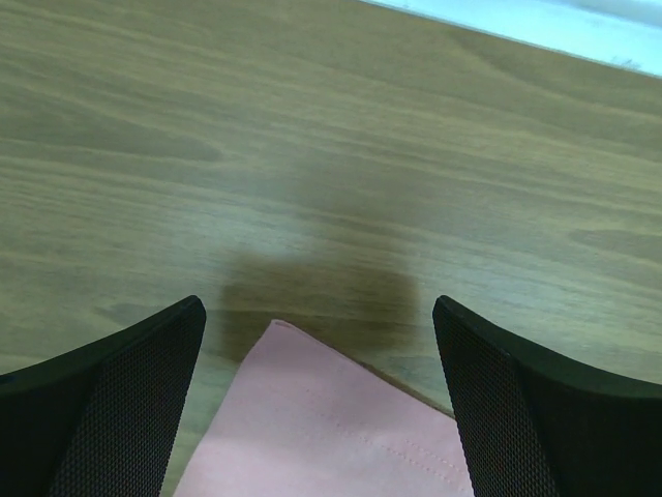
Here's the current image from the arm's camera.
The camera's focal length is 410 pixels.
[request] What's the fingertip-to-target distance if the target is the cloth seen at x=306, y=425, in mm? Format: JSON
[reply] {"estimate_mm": 58}
